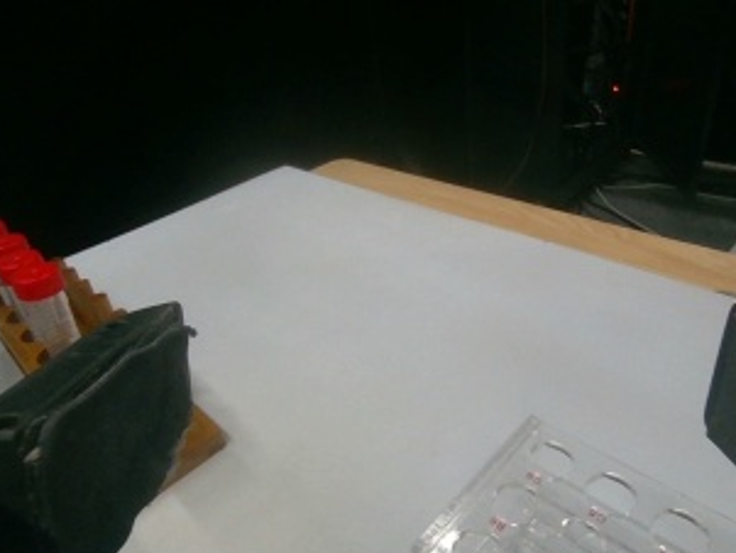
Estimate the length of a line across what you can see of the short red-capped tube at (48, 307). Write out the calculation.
True size ≈ 2.0 cm
Edges: (26, 315), (67, 301)
Apparent size = √((67 - 26)² + (315 - 301)²) = 43 px
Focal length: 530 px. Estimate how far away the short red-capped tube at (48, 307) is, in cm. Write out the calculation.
Depth = focal length · true size / apparent size = 530 · 2.0 / 43 = 24.7 cm
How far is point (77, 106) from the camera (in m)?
0.953
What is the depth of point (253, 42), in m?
1.216
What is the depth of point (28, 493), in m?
0.057
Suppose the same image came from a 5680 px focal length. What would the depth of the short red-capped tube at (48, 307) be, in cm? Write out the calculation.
Depth = focal length · true size / apparent size = 5680 · 2.0 / 43 = 264.2 cm
